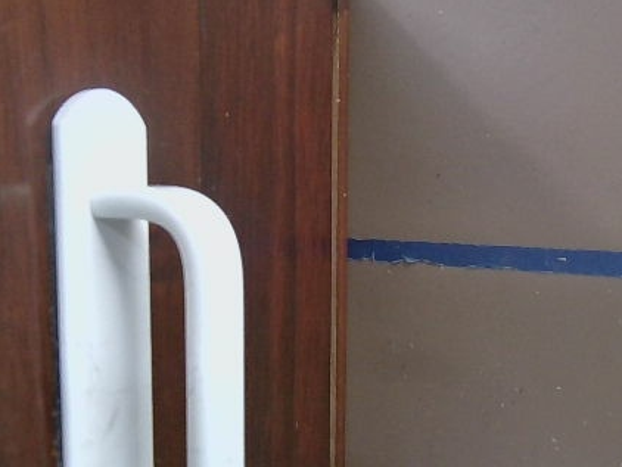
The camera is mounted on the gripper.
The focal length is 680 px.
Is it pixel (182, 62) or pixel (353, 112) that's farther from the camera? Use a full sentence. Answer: Between pixel (182, 62) and pixel (353, 112), the one lying at greater depth is pixel (353, 112).
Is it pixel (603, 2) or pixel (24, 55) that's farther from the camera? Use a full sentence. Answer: Between pixel (603, 2) and pixel (24, 55), the one lying at greater depth is pixel (603, 2).
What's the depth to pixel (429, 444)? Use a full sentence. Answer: Seen from the camera, pixel (429, 444) lies at a depth of 29.2 cm.
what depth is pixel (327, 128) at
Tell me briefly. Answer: The depth at pixel (327, 128) is 28.3 cm.
